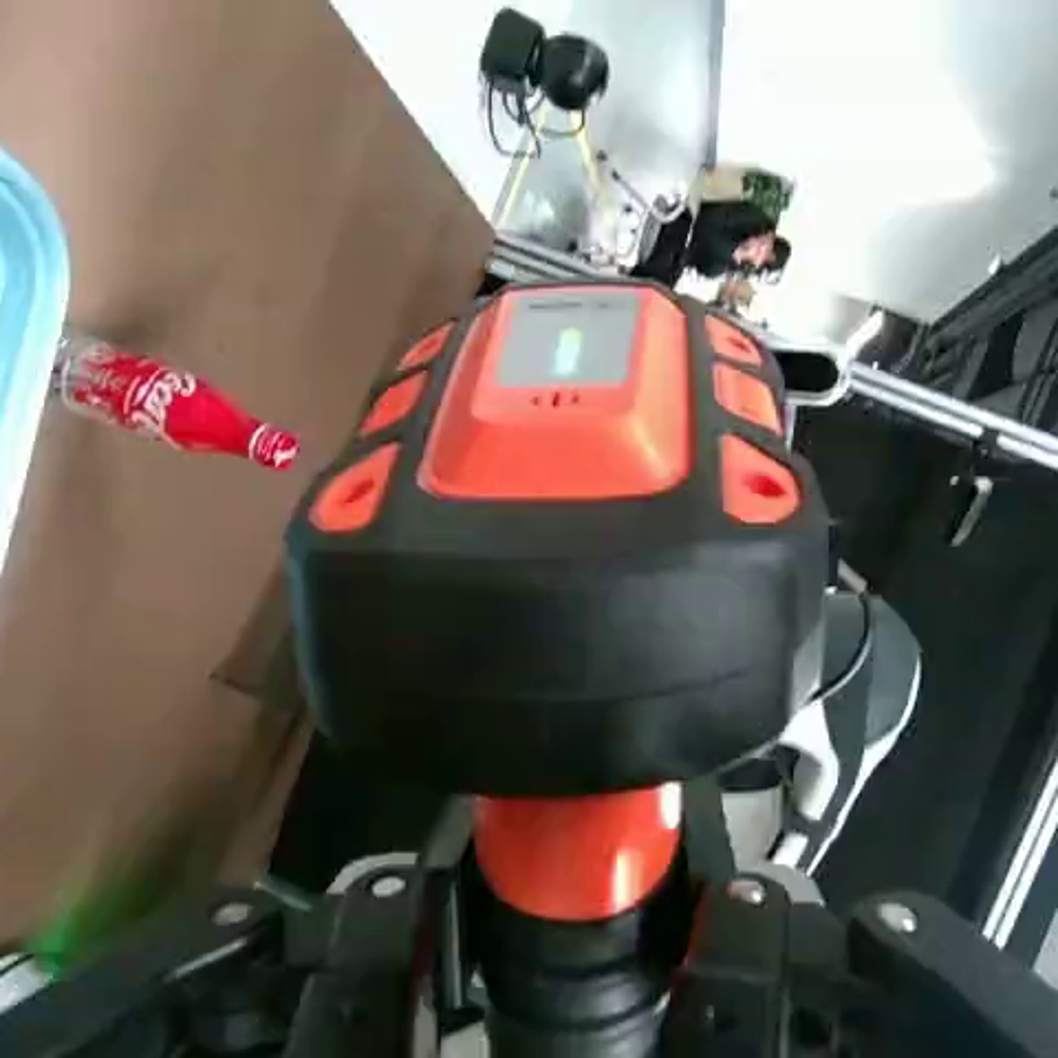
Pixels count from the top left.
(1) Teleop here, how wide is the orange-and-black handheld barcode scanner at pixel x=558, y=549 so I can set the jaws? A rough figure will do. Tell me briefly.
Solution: Around 0.07 m, I'd say.
